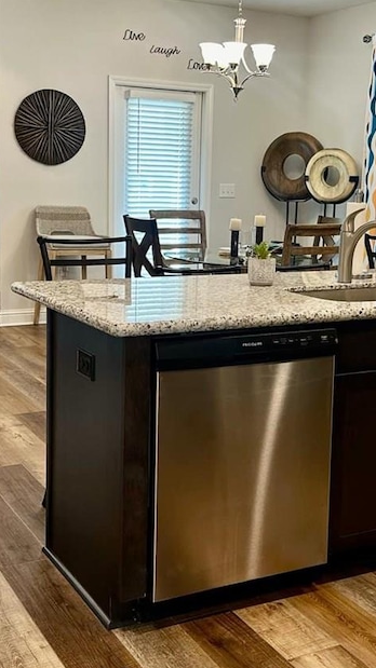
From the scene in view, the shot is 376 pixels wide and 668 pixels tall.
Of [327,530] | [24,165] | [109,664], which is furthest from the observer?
[24,165]

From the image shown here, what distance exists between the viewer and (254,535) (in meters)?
2.56

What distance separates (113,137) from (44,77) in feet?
2.59

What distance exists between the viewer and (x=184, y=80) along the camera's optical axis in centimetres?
756

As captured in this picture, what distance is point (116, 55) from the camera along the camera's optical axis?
7207 millimetres

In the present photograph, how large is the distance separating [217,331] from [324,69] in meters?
6.26

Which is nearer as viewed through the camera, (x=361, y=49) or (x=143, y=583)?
(x=143, y=583)

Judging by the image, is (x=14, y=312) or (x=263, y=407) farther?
(x=14, y=312)

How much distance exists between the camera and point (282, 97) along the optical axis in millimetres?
8128

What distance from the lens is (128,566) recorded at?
7.85 ft

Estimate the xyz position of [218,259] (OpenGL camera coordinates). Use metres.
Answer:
(0.25, 0.60, -6.70)

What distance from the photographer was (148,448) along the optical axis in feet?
7.73

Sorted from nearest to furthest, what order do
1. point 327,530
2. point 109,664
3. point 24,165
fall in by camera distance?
point 109,664
point 327,530
point 24,165

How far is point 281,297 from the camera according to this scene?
282cm

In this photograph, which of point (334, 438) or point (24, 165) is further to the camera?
point (24, 165)

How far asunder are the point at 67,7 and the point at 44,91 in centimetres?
73

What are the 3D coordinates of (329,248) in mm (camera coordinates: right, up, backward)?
(897, 544, -5305)

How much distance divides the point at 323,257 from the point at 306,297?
3.21 meters

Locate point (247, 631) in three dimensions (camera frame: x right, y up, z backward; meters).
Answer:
(0.17, -0.87, -2.47)

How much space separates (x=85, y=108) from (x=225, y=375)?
5270 mm

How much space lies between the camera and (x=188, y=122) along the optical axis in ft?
25.4

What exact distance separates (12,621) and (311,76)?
22.3 ft

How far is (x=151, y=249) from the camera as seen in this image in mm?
5271
